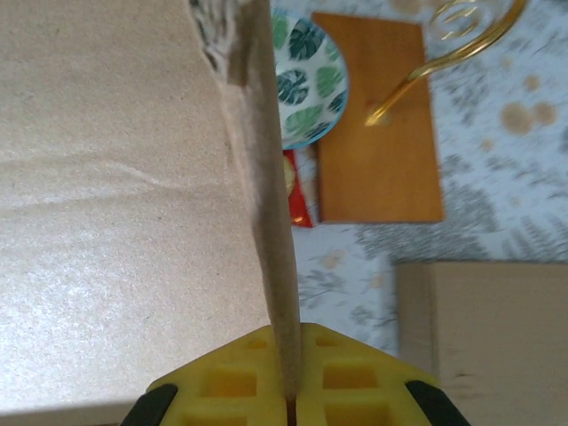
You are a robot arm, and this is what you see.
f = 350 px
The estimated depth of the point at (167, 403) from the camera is 5.8 cm.
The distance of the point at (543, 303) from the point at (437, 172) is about 14.2 cm.
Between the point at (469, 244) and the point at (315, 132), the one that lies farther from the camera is the point at (469, 244).
